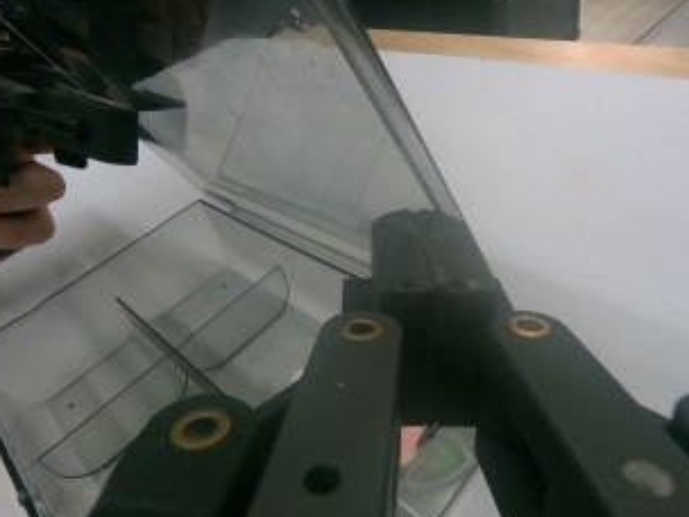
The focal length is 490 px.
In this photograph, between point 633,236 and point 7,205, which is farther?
point 7,205

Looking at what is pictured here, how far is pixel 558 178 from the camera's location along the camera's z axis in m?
0.274

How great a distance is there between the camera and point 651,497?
0.043 metres

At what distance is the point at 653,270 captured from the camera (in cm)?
20.7

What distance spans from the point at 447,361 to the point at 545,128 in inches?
11.05

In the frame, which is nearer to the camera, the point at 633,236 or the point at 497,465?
the point at 497,465

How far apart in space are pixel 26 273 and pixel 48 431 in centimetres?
15.2

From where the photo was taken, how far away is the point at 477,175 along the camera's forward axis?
0.295 meters

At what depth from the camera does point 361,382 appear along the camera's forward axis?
0.062m

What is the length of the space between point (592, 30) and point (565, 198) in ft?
7.278

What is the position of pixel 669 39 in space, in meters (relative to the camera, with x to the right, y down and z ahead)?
(1.275, -0.858, 1.824)

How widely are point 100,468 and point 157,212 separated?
19.9 cm

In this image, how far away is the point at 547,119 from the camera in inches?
12.75

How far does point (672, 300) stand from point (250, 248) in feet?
0.625

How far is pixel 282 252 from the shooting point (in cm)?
22.2

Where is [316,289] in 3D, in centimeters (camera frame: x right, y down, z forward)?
(-1.2, 1.4, 22.7)

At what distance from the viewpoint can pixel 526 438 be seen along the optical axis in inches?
2.36

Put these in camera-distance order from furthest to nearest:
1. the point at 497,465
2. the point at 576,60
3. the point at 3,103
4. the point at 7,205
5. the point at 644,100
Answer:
the point at 576,60
the point at 644,100
the point at 7,205
the point at 3,103
the point at 497,465

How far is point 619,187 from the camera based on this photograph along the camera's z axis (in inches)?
10.02

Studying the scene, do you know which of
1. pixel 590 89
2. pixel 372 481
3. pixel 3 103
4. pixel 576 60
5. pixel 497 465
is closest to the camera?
pixel 372 481

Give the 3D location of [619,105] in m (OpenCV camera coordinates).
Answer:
(0.184, -0.102, 0.315)

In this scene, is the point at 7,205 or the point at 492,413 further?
the point at 7,205

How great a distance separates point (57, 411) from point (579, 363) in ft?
0.792
